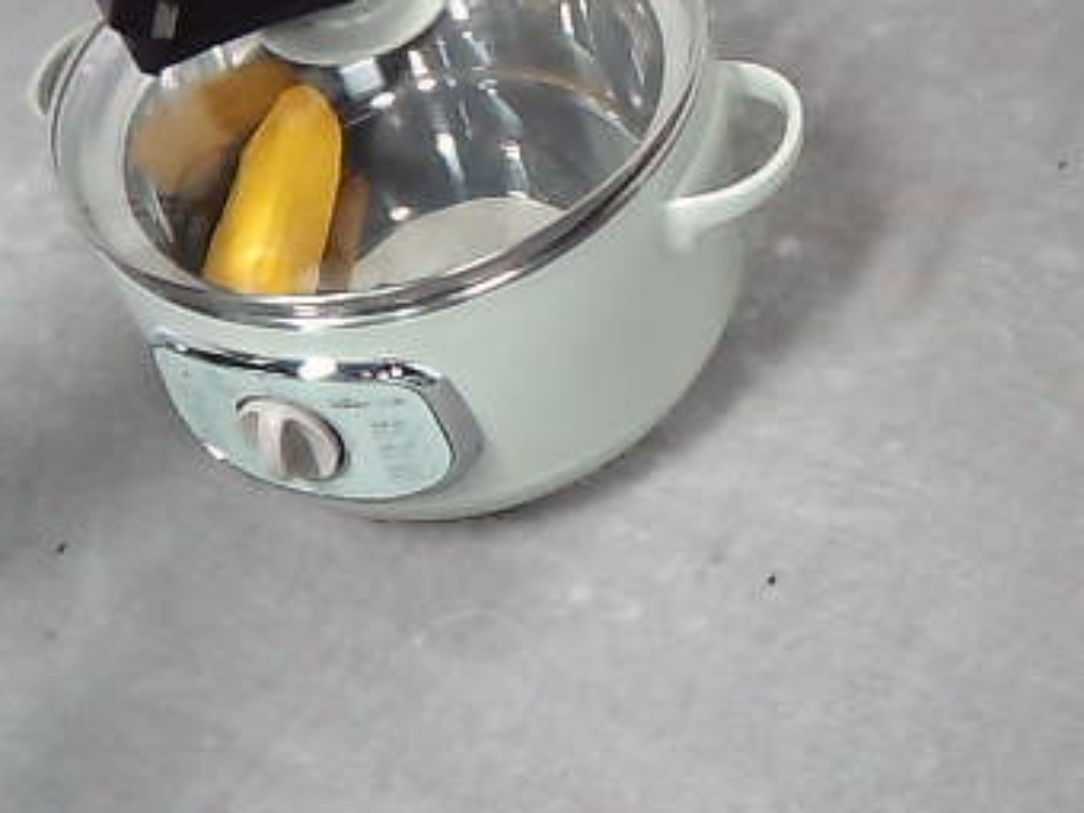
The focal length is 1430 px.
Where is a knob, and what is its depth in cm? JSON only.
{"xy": [294, 441], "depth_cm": 49.9}
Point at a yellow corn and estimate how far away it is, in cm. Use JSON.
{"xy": [266, 250], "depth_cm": 55.6}
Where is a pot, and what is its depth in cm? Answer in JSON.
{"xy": [527, 294], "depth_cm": 46.6}
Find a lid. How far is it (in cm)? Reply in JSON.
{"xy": [505, 81], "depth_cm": 59.0}
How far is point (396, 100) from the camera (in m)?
0.59
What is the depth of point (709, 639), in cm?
53.5
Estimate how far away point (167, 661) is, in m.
0.56
